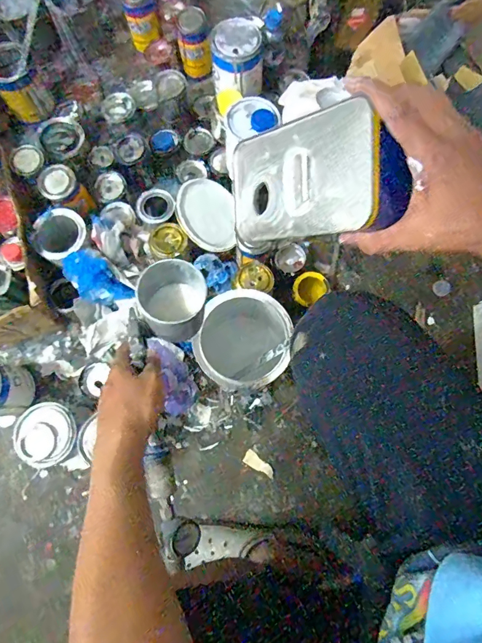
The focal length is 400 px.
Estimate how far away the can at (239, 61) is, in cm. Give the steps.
Edges: (238, 17), (243, 96)
Physical size ≈ 16.3 cm
Apparent size = √((243 − 238)² + (96 − 17)²) = 79 px
Distance from the camera = focal length × physical size ÷ apparent size = 400 × 16.3 ÷ 79 = 82.5 cm
